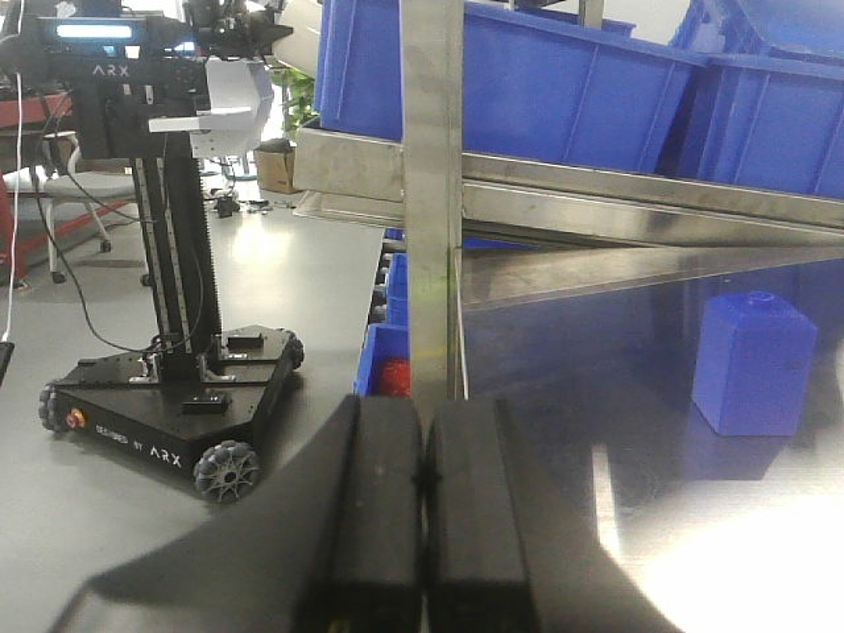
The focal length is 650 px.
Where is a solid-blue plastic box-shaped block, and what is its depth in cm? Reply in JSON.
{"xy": [757, 342], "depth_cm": 35.2}
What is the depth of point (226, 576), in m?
0.063
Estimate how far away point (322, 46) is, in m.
0.728
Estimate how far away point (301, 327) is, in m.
2.086
